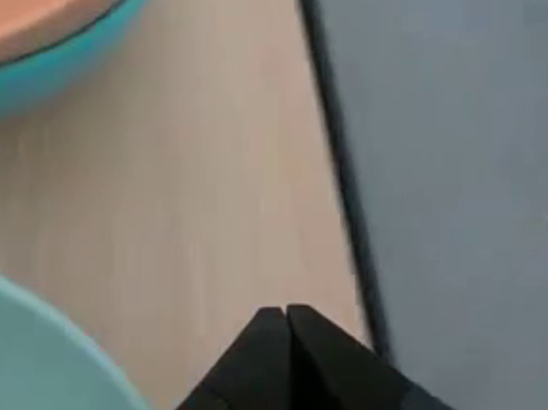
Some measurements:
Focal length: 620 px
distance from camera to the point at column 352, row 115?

approx. 126.9 centimetres

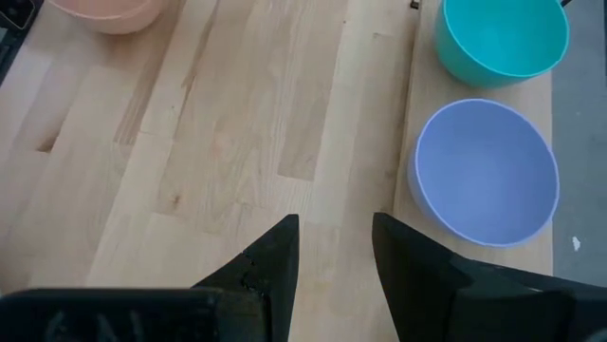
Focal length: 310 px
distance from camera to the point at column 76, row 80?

approx. 40.3 centimetres

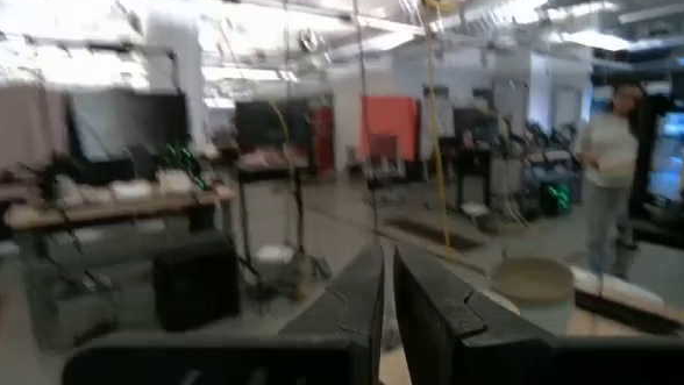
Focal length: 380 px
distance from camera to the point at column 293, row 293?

approx. 281.8 centimetres

